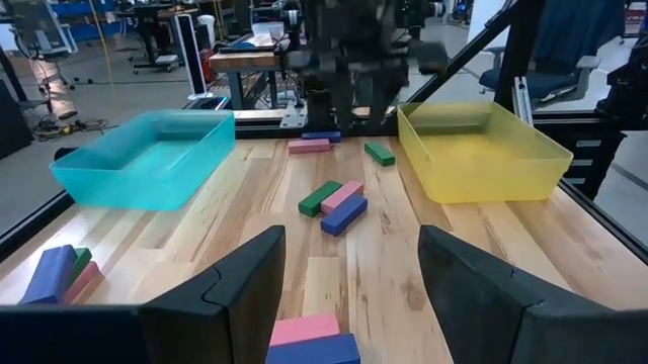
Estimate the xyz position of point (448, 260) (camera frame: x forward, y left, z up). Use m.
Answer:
(0.087, -0.032, -0.020)

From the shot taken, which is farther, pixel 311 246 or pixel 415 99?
pixel 415 99

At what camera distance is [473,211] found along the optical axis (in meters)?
0.435

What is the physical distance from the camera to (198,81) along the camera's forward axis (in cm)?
355.0

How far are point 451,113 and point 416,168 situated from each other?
0.649 ft

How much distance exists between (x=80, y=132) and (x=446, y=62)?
12.483 feet

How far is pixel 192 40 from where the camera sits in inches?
133.94

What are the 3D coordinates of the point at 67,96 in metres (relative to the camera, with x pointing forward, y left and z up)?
(4.065, 3.245, 1.107)

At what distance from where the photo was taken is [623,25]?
199.9 centimetres

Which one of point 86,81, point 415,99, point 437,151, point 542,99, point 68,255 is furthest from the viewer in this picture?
point 86,81

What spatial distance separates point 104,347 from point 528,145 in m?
0.583

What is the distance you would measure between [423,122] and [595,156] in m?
0.360

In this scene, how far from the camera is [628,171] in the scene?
2.234 metres

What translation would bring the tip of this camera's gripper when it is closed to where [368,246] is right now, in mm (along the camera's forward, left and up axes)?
(276, -39, -53)

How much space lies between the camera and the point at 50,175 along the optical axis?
2.438 m

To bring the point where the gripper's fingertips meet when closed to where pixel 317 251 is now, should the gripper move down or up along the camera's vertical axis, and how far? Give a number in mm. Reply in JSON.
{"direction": "down", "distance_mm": 58}

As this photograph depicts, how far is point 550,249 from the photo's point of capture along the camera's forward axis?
1.209 ft

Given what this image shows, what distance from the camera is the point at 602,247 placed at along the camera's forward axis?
0.369m

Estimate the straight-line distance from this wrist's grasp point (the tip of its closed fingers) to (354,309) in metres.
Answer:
0.224

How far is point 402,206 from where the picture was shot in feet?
1.484

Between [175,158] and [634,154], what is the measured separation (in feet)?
10.466

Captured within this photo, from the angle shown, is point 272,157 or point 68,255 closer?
point 68,255

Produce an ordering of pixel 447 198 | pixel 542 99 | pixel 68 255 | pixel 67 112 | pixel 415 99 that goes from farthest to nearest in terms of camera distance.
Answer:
pixel 67 112 > pixel 542 99 > pixel 415 99 > pixel 447 198 > pixel 68 255

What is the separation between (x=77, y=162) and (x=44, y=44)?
496.5cm

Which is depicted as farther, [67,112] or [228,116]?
[67,112]

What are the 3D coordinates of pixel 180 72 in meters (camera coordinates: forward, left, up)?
(5.227, 2.332, 1.805)

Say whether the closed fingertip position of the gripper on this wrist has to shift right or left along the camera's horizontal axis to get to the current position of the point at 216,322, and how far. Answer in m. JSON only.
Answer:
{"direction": "left", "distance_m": 0.028}
